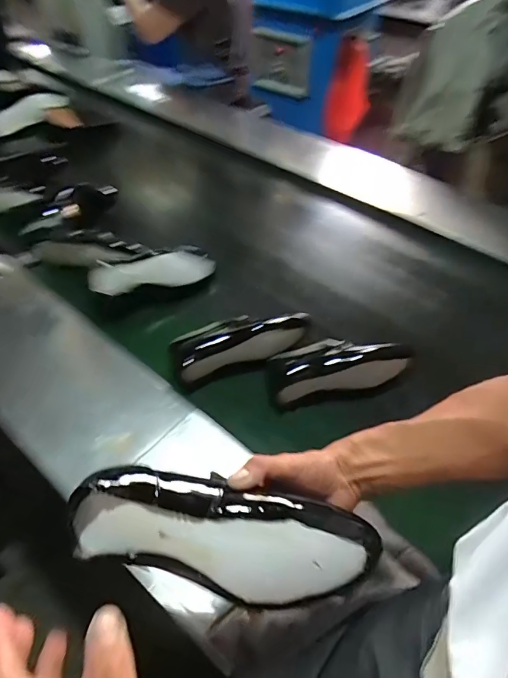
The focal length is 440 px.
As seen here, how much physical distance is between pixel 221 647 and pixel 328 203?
3.417 ft

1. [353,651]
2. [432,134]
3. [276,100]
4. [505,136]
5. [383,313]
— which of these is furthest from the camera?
[276,100]

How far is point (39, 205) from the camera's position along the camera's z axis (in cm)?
113.1

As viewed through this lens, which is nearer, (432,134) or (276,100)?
(432,134)

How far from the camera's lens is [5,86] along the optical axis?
1600mm

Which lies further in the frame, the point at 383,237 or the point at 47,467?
the point at 383,237

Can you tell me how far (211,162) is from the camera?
1323mm

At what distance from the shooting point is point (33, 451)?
70.8 cm

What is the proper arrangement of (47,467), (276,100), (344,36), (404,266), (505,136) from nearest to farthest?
1. (47,467)
2. (404,266)
3. (505,136)
4. (344,36)
5. (276,100)

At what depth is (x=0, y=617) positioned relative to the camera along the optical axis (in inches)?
11.25

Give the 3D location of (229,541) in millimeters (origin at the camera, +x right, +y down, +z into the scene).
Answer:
(-20, 168, 364)

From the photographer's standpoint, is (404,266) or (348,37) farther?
(348,37)

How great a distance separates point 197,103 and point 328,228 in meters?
0.86

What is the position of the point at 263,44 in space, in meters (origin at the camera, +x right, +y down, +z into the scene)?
(0.046, -1.478, 2.206)

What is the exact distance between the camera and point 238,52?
7.422 feet

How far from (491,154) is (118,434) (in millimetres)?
1296

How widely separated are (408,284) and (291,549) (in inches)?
31.26

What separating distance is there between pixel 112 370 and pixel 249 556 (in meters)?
0.53

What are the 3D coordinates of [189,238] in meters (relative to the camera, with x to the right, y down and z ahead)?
(-0.162, -0.254, 1.104)

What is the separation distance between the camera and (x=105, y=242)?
96.4 centimetres

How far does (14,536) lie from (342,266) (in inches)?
41.07

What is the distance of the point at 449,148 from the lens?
4.332 feet

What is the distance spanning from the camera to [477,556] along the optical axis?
32.5 centimetres
